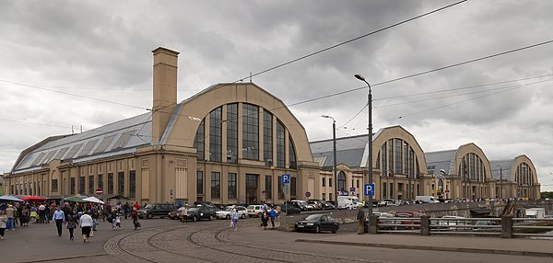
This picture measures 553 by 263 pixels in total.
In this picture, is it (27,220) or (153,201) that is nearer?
(27,220)

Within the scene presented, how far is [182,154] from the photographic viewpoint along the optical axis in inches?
2295

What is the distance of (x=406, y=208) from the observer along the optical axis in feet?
186

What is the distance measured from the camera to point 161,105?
59250mm

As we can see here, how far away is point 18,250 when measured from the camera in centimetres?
2008

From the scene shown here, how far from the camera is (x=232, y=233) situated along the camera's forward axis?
31.3 metres

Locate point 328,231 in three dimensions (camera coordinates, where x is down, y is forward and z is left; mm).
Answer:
(6349, 33844, -3306)

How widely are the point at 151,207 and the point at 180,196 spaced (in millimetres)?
8482

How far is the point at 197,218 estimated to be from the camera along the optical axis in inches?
1766

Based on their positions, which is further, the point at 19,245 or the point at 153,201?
the point at 153,201

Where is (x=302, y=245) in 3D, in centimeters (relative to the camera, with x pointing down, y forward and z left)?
(475, 2205, -109)

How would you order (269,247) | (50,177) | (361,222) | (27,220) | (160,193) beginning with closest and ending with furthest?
(269,247) → (361,222) → (27,220) → (160,193) → (50,177)

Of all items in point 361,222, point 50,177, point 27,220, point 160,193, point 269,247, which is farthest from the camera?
point 50,177

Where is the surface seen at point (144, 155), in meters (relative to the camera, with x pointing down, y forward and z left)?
(2.69, 58.75, 14.58)

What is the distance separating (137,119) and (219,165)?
1641cm

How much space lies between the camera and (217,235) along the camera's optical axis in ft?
94.3

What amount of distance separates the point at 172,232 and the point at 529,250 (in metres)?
20.0

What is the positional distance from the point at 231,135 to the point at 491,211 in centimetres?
4095

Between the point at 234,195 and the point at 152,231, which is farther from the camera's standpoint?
the point at 234,195

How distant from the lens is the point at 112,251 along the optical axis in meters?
19.8

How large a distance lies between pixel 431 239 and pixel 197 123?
41461 mm

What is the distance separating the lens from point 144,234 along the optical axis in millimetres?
29250

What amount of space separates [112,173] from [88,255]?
4823 centimetres
